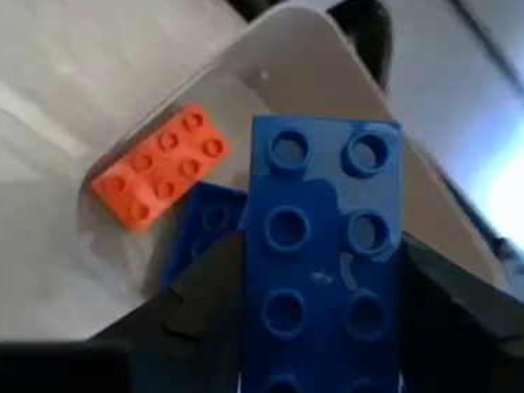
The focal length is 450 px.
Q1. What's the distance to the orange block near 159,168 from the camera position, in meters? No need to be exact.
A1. 0.21 meters

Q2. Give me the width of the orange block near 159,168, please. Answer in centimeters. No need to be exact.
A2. 3 centimeters

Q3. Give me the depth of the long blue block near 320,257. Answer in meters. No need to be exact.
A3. 0.09 meters

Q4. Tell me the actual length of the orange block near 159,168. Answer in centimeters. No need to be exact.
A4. 6 centimeters

